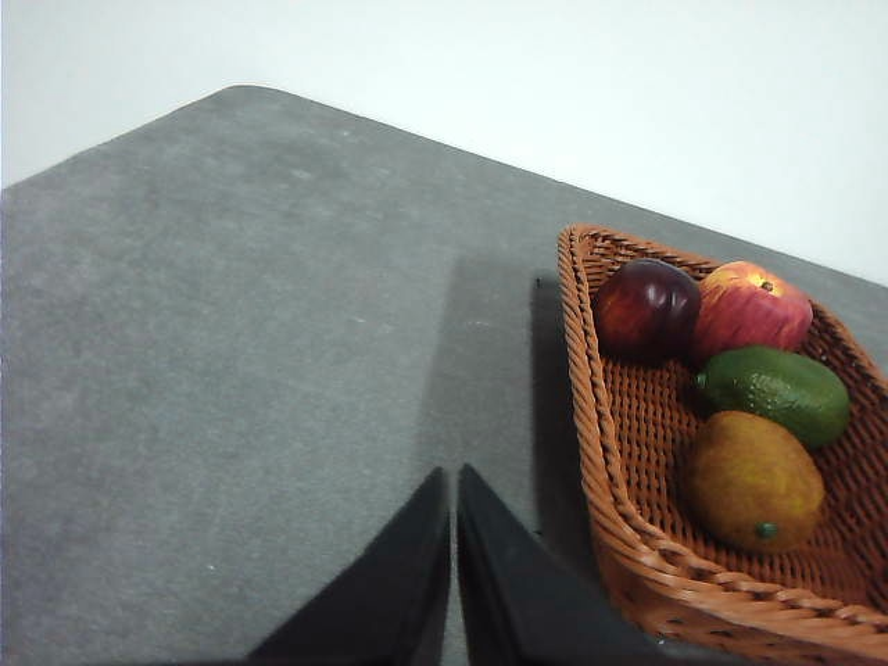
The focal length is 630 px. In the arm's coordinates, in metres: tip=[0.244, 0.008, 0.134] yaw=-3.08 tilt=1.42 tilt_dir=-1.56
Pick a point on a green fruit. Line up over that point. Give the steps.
Green fruit: at (776, 393)
Going straight down, the gripper lands: below the picture
Offset right in the picture: about 0.193 m
Offset up in the picture: about 0.183 m
Picture right, in the arm's axes = (cos(yaw), sin(yaw)) = (cos(-3.08), sin(-3.08)) = (-0.998, -0.062)
Picture up, in the arm's axes = (-sin(yaw), cos(yaw)) = (0.062, -0.998)
Move = offset right * picture right + offset up * picture up = 0.193 * (-0.998, -0.062) + 0.183 * (0.062, -0.998) = (-0.181, -0.195) m
Target = tip + move = (0.244, 0.008) + (-0.181, -0.195) = (0.063, -0.187) m
Length of the move = sqrt((-0.181)^2 + (-0.195)^2) = 0.266 m
Already lined up (within 0.02 m)? 0.266 >= 0.02, so no
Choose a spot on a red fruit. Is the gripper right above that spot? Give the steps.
Red fruit: at (751, 308)
Going straight down, the gripper lands: below the picture
Offset right in the picture: about 0.191 m
Offset up in the picture: about 0.240 m
Picture right, in the arm's axes = (cos(yaw), sin(yaw)) = (cos(-3.08), sin(-3.08)) = (-0.998, -0.062)
Picture up, in the arm's axes = (-sin(yaw), cos(yaw)) = (0.062, -0.998)
Move = offset right * picture right + offset up * picture up = 0.191 * (-0.998, -0.062) + 0.240 * (0.062, -0.998) = (-0.176, -0.251) m
Target = tip + move = (0.244, 0.008) + (-0.176, -0.251) = (0.068, -0.243) m
Length of the move = sqrt((-0.176)^2 + (-0.251)^2) = 0.307 m
Lined up (within 0.02 m)? 0.307 >= 0.02, so no
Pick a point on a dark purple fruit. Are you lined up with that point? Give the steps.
Dark purple fruit: at (645, 308)
Going straight down, the gripper lands: below the picture
Offset right in the picture: about 0.130 m
Offset up in the picture: about 0.234 m
Picture right, in the arm's axes = (cos(yaw), sin(yaw)) = (cos(-3.08), sin(-3.08)) = (-0.998, -0.062)
Picture up, in the arm's axes = (-sin(yaw), cos(yaw)) = (0.062, -0.998)
Move = offset right * picture right + offset up * picture up = 0.130 * (-0.998, -0.062) + 0.234 * (0.062, -0.998) = (-0.115, -0.242) m
Target = tip + move = (0.244, 0.008) + (-0.115, -0.242) = (0.129, -0.234) m
Length of the move = sqrt((-0.115)^2 + (-0.242)^2) = 0.268 m
Lined up (within 0.02 m)? 0.268 >= 0.02, so no
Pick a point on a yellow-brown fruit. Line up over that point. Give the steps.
Yellow-brown fruit: at (754, 480)
Going straight down, the gripper lands: below the picture
Offset right in the picture: about 0.147 m
Offset up in the picture: about 0.108 m
Picture right, in the arm's axes = (cos(yaw), sin(yaw)) = (cos(-3.08), sin(-3.08)) = (-0.998, -0.062)
Picture up, in the arm's axes = (-sin(yaw), cos(yaw)) = (0.062, -0.998)
Move = offset right * picture right + offset up * picture up = 0.147 * (-0.998, -0.062) + 0.108 * (0.062, -0.998) = (-0.140, -0.117) m
Target = tip + move = (0.244, 0.008) + (-0.140, -0.117) = (0.104, -0.109) m
Length of the move = sqrt((-0.140)^2 + (-0.117)^2) = 0.182 m
Already lined up (within 0.02 m)? 0.182 >= 0.02, so no
